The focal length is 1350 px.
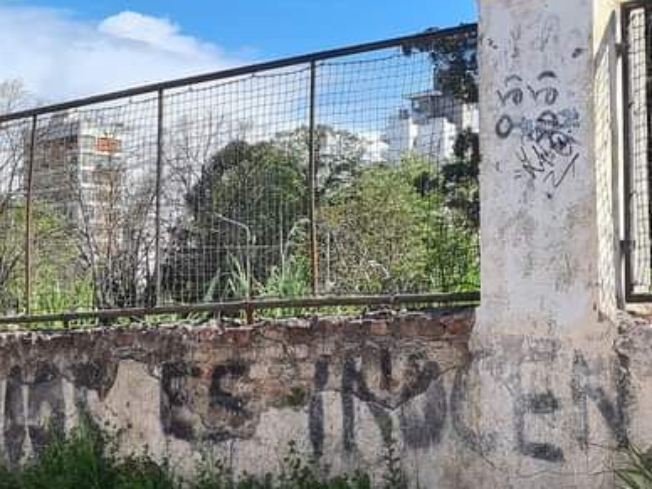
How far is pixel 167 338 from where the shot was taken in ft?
28.5

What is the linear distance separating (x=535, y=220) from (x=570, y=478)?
1.34m

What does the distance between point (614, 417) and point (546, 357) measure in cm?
47

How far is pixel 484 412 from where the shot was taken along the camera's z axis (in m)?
7.21

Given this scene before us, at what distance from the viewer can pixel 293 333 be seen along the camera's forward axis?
316 inches

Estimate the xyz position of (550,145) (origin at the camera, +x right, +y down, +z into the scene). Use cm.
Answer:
(118, -52, 717)

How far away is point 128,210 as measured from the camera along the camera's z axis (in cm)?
963

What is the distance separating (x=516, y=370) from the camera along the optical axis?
7.10 m

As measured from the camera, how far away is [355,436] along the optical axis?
7741mm

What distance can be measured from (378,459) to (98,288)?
3.06 m

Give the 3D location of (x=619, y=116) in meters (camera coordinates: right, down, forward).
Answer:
(1.54, -0.67, 7.19)

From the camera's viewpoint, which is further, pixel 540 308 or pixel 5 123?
pixel 5 123

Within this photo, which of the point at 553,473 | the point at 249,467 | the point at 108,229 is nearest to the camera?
the point at 553,473

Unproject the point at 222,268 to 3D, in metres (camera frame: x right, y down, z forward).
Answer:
(-0.69, 0.16, 9.04)

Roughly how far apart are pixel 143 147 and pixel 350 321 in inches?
96.2

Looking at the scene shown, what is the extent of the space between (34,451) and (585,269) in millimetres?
4299

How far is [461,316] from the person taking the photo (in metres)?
7.40

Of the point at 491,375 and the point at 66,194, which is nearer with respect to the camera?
the point at 491,375

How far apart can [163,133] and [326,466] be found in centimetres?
273

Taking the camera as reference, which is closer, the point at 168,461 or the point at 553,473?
the point at 553,473

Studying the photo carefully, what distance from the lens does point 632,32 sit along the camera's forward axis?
7.31m

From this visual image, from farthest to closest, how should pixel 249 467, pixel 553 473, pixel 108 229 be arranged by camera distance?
pixel 108 229 → pixel 249 467 → pixel 553 473

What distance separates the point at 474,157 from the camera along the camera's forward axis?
26.2 ft
